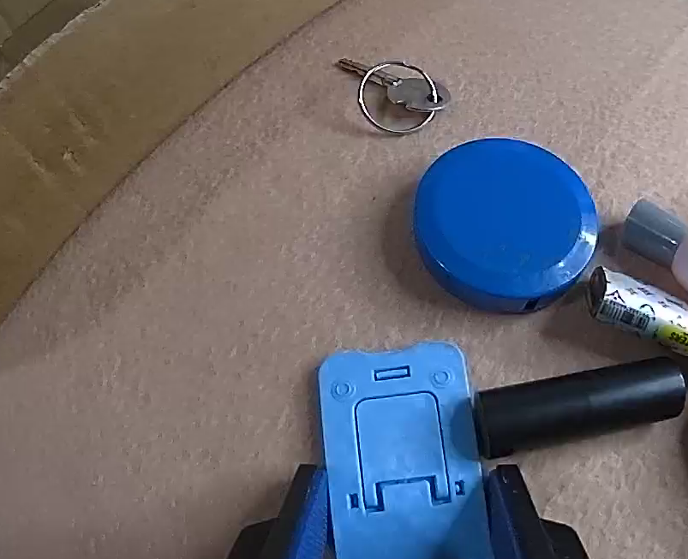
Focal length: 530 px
can see the patterned tube:
Yes
the blue round case z distance from camera:
130 millimetres
lens-to-spot at (190, 389) distance:
137 millimetres
